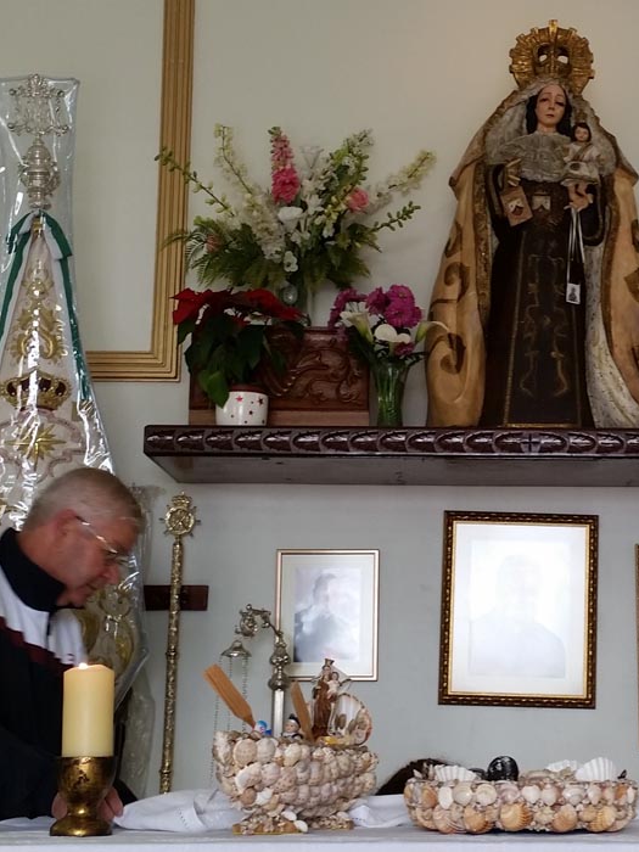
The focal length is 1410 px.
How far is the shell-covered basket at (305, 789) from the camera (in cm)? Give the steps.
Edge pixels: (217, 782), (376, 782)
True size ~ 23.3 cm
Apparent size = 376 - 217 = 159 px
Distance = focal length * true size / apparent size = 1410 * 23.3 / 159 = 206.6 cm
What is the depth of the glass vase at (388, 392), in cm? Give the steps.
Edge pixels: (390, 358), (390, 427)
True size ~ 19.0 cm
Apparent size = 427 - 358 = 69 px
Distance = focal length * true size / apparent size = 1410 * 19.0 / 69 = 388.3 cm
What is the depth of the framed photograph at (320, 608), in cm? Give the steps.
Edge pixels: (308, 550), (308, 679)
True size ~ 37.0 cm
Apparent size = 679 - 550 = 129 px
Distance = focal length * true size / apparent size = 1410 * 37.0 / 129 = 404.4 cm
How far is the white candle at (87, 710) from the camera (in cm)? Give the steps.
Edge pixels: (86, 663), (85, 757)
True size ~ 13.9 cm
Apparent size = sqrt((86 - 85)**2 + (757 - 663)**2) = 94 px
Distance = focal length * true size / apparent size = 1410 * 13.9 / 94 = 208.5 cm
